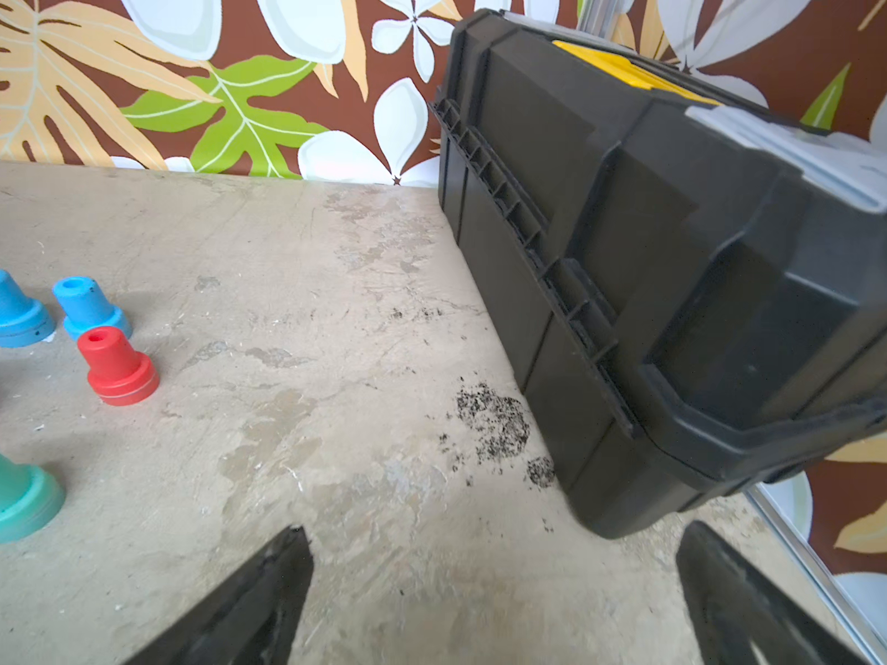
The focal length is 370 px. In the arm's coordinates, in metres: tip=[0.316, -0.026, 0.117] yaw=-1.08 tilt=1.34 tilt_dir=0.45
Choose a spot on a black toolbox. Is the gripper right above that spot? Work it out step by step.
Black toolbox: pixel (682, 259)
Spot straight below the gripper: (445, 655)
Offset right in the image ~ 0.055 m
Offset up in the image ~ 0.073 m
Image right, in the arm's axes = (cos(yaw), sin(yaw)) = (cos(-1.08), sin(-1.08)) = (0.471, -0.882)
Image up, in the arm's axes = (-sin(yaw), cos(yaw)) = (0.882, 0.471)
Move = offset right * image right + offset up * image up = 0.055 * (0.471, -0.882) + 0.073 * (0.882, 0.471) = (0.090, -0.014) m
Target = tip + move = (0.316, -0.026) + (0.090, -0.014) = (0.406, -0.040) m
Length of the move = sqrt(0.090**2 + (-0.014)**2) = 0.091 m
Lined up (within 0.02 m)? 0.091 >= 0.02, so no
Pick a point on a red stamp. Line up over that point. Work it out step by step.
Red stamp: pixel (117, 368)
Spot straight below the gripper: (445, 655)
Offset right in the image ~ -0.188 m
Offset up in the image ~ 0.097 m
Image right, in the arm's axes = (cos(yaw), sin(yaw)) = (cos(-1.08), sin(-1.08)) = (0.471, -0.882)
Image up, in the arm's axes = (-sin(yaw), cos(yaw)) = (0.882, 0.471)
Move = offset right * image right + offset up * image up = -0.188 * (0.471, -0.882) + 0.097 * (0.882, 0.471) = (-0.003, 0.212) m
Target = tip + move = (0.316, -0.026) + (-0.003, 0.212) = (0.313, 0.186) m
Length of the move = sqrt((-0.003)**2 + 0.212**2) = 0.212 m
Lined up to begin with (within 0.02 m)? 0.212 >= 0.02, so no
